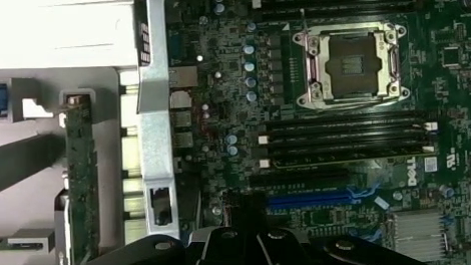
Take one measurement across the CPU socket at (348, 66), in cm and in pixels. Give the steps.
Real size ≈ 8.4 cm
Opposite edges: (306, 69), (399, 63)
Size in the image = √((399 - 306)² + (69 - 63)²) = 93 px
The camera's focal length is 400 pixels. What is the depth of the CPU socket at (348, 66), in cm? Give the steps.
Distance = focal length · real size / size in the image = 400 · 8.4 / 93 = 36.1 cm
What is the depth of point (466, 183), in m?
0.36
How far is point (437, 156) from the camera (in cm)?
35.6
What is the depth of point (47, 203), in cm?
36.6
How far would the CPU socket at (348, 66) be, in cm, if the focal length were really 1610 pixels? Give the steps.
Distance = focal length · real size / size in the image = 1610 · 8.4 / 93 = 145.4 cm
